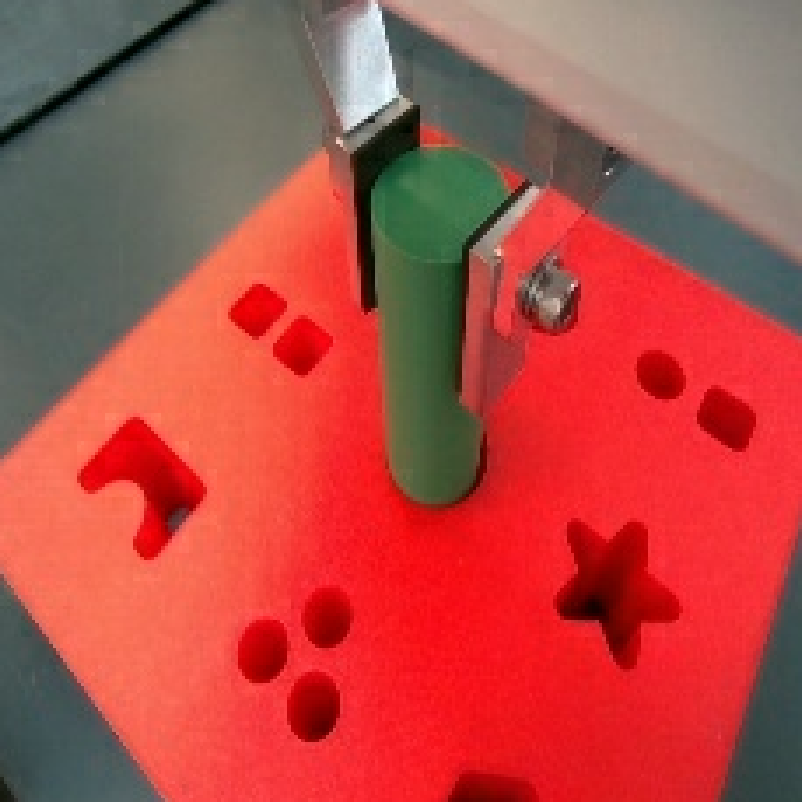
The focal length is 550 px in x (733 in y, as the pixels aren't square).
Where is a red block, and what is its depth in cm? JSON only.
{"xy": [313, 663], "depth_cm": 15.8}
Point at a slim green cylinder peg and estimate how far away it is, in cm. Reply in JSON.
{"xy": [429, 204], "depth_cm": 12.4}
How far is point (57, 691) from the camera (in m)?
0.21
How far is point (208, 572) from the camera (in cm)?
17.0
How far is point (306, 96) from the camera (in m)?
0.37
